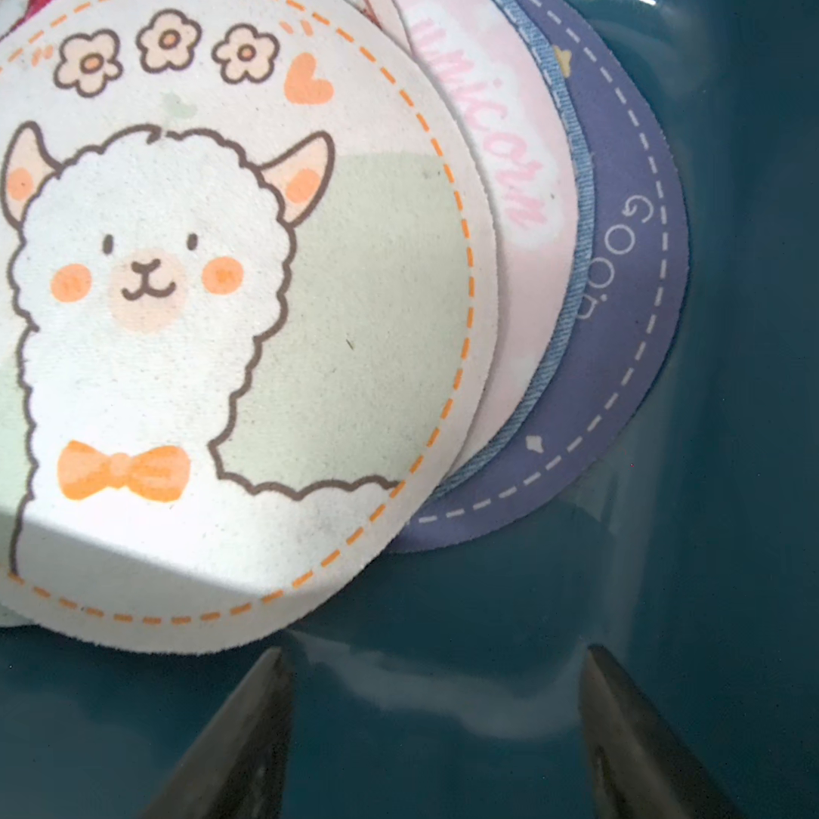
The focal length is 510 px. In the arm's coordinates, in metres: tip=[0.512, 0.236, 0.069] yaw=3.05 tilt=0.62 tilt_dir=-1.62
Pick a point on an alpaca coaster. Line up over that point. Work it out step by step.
Alpaca coaster: pixel (180, 334)
Spot straight below the gripper: (450, 613)
Offset right in the picture ≈ -0.071 m
Offset up in the picture ≈ 0.071 m
Picture right, in the arm's axes = (cos(yaw), sin(yaw)) = (cos(3.05), sin(3.05)) = (-0.996, 0.091)
Picture up, in the arm's axes = (-sin(yaw), cos(yaw)) = (-0.091, -0.996)
Move = offset right * picture right + offset up * picture up = -0.071 * (-0.996, 0.091) + 0.071 * (-0.091, -0.996) = (0.064, -0.077) m
New position = tip + move = (0.512, 0.236) + (0.064, -0.077) = (0.576, 0.159) m
Distance to move = sqrt(0.064^2 + (-0.077)^2) = 0.100 m
Already lined up (within 0.02 m)? 0.100 >= 0.02, so no
